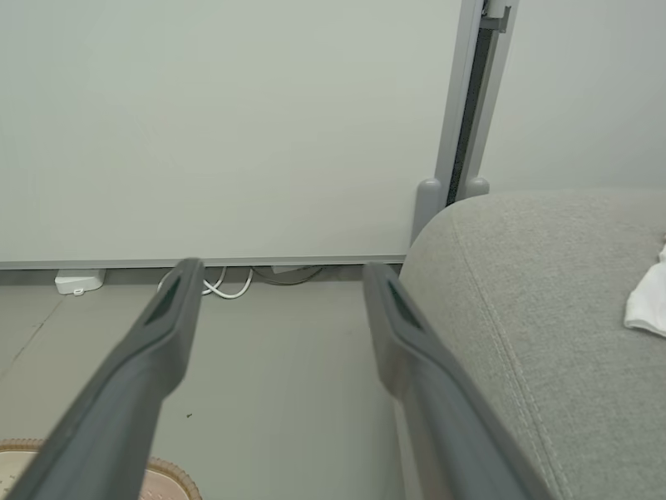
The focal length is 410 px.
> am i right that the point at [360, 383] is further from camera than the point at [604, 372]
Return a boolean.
True
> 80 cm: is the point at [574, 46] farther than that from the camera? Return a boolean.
False
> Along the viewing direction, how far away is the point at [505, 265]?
34.4 cm
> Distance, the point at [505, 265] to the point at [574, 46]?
45.2 cm
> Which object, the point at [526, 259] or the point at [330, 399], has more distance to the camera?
The point at [330, 399]
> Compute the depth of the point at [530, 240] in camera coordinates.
36.3 cm
